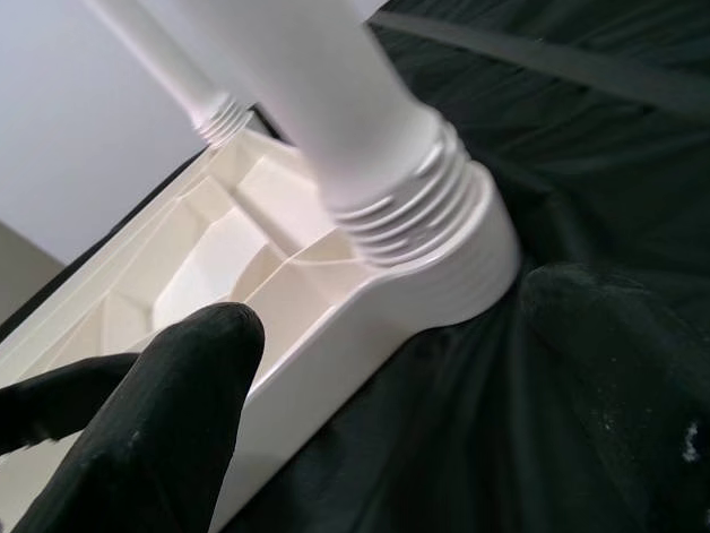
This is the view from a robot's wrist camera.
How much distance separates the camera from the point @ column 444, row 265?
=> about 15.6 cm
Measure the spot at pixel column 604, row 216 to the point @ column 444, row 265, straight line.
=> about 7.0 cm
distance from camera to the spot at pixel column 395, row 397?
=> about 17.4 cm
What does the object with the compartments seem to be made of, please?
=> It seems to be made of plastic.
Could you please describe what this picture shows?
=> A close-up from a gripper with black fingers shows a white tray-like object with divided compartments and thick white tubes rising from its corners, resting on a dark, wrinkled surface.
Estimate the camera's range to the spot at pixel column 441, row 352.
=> about 17.8 cm
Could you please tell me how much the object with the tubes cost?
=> Sorry, I can't tell from the photo.
